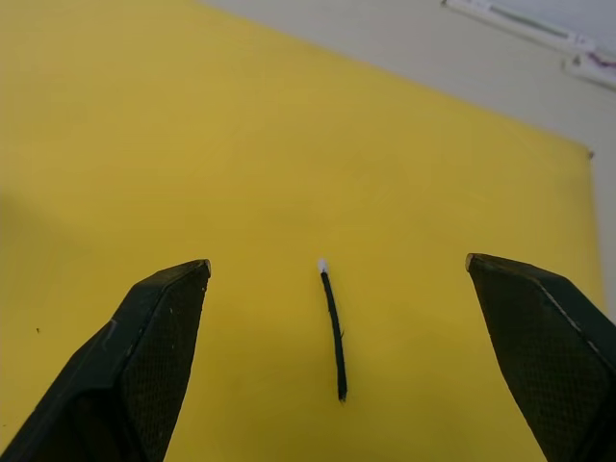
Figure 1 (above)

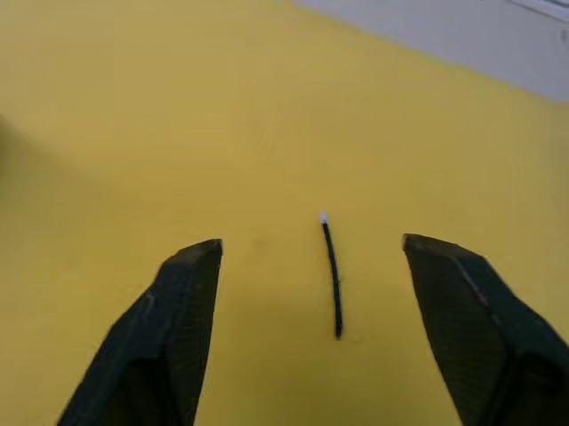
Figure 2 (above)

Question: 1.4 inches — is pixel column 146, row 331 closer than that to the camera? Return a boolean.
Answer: False

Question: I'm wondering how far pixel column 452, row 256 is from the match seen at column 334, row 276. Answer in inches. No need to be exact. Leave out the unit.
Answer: 3

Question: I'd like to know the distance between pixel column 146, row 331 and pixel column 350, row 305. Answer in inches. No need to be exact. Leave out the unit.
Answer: 4

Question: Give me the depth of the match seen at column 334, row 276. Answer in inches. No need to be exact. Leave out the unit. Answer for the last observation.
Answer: 6

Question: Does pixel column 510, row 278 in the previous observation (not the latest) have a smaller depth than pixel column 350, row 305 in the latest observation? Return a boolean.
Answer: True

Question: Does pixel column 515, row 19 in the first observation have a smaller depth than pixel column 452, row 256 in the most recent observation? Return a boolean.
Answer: False

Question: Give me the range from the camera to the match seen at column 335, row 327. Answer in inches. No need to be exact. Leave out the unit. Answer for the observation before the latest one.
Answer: 6

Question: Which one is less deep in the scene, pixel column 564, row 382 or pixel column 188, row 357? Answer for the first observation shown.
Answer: pixel column 564, row 382

